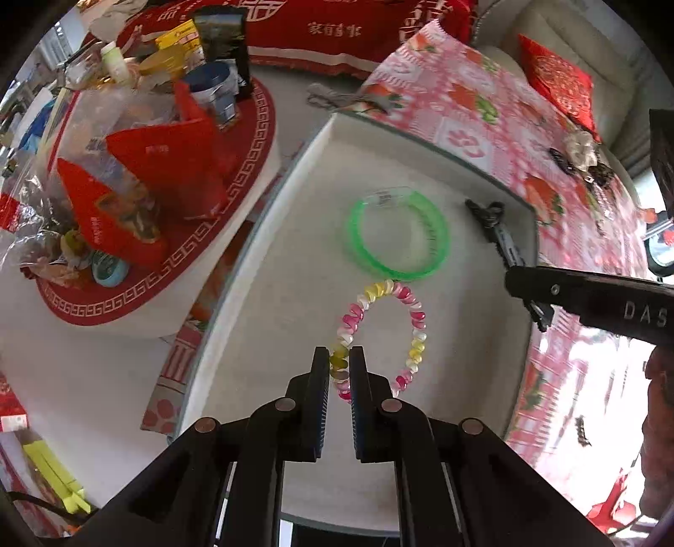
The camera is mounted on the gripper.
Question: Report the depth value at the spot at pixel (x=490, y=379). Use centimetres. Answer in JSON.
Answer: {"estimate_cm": 17.4}

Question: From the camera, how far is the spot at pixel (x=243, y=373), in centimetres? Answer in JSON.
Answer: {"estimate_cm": 15.6}

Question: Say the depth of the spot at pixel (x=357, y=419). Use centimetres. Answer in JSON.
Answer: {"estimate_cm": 7.2}

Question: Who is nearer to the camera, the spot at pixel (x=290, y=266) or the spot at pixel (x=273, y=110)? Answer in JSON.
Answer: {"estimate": "spot at pixel (x=290, y=266)"}

